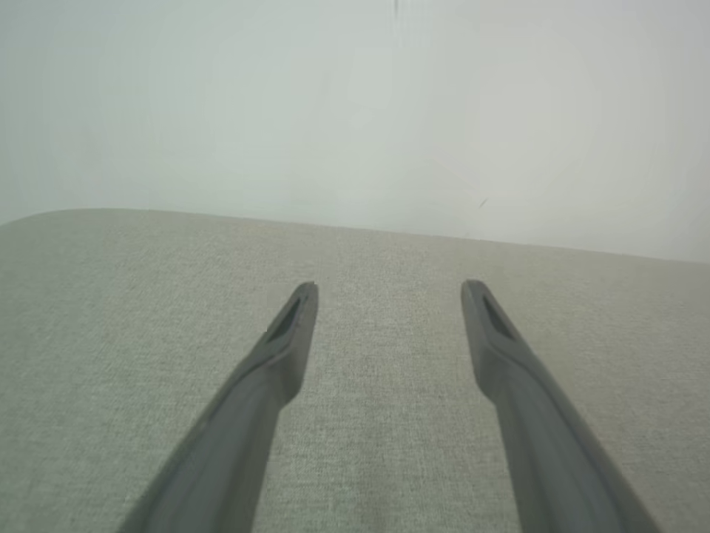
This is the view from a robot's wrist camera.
1. How far is the point at (249,500) from me, looking through this camera? Roughly is fine. Write numbers in words.
Six centimetres.
2. how far away is the point at (577,263) from the point at (458,492)
Roughly is fine. Write numbers in words.
Thirty-four centimetres.
3. From where the camera stands, is the point at (458,492) or the point at (328,371) closer?
The point at (458,492).
4. How far is the point at (36,178) from where the picture was taken? Roughly is fine. Write numbers in words.
Fifty-six centimetres.
5. The point at (657,320) and the point at (400,55): which of them is farther from the lens?
The point at (400,55).
6. The point at (328,371) from the point at (657,320), distance? Roughly is fine. Write numbers in words.
Thirty-one centimetres.
7. How far from the camera would you say the point at (577,263) is? Roughly is fine. Write numbers in words.
Forty centimetres.
